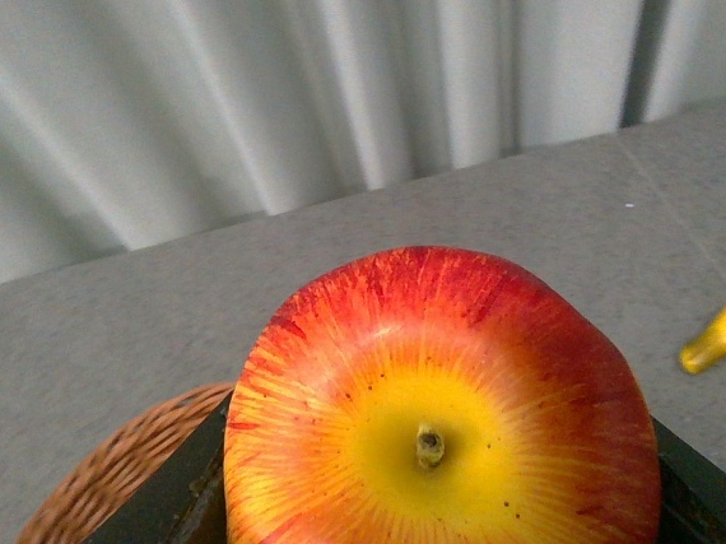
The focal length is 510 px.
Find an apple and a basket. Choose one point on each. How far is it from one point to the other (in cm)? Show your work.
Apple: pixel (434, 422), depth ≈ 6.8 cm
Basket: pixel (120, 465), depth ≈ 27.9 cm
Difference in the image plane ≈ 16.7 cm
Depth difference = 27.9 - 6.8 = 21.1 cm
Straight-line distance = sqrt(difference in the image plane^2 + depth difference^2) = sqrt(16.7^2 + 21.1^2) = 26.9 cm
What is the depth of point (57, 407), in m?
0.39
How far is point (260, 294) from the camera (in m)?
0.43
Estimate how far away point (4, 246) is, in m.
0.48
